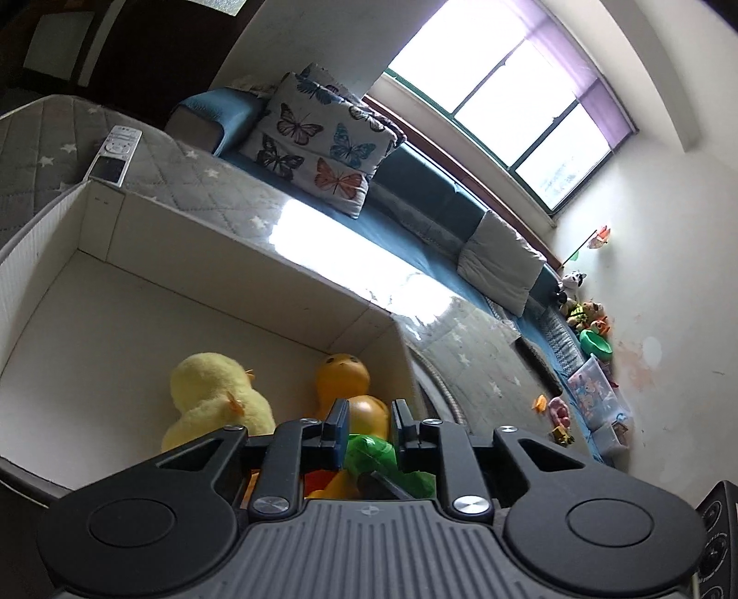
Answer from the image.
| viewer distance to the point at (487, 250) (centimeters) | 195 |
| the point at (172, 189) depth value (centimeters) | 33 |
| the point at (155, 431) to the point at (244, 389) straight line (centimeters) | 7 |
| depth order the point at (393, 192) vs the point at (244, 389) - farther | point at (393, 192) |
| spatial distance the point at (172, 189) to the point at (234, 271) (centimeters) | 19 |
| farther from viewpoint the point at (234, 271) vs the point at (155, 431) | point at (234, 271) |
